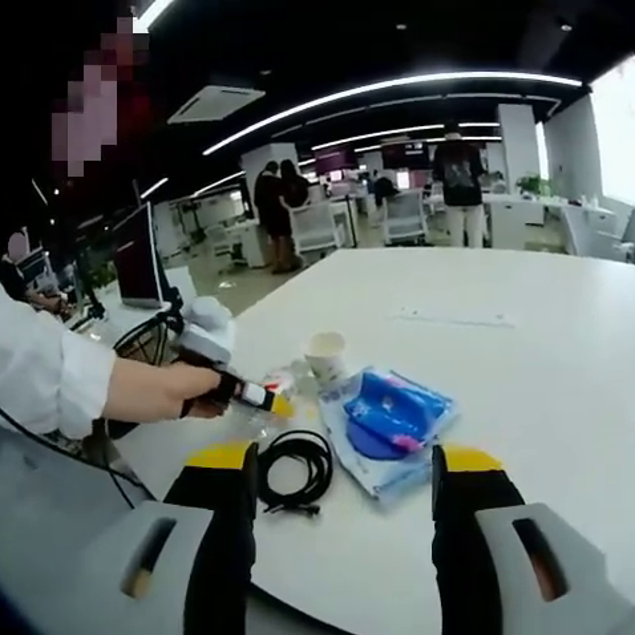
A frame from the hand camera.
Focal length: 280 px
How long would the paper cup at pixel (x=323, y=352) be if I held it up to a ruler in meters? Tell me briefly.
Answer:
Roughly 0.09m at its longest.
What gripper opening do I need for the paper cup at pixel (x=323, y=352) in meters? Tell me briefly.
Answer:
I'd say 0.05m.
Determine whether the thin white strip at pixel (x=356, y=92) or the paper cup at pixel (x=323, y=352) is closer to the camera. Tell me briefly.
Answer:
The paper cup is in front.
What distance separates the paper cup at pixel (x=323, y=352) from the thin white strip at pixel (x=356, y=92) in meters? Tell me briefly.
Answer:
That's roughly 4.51m.
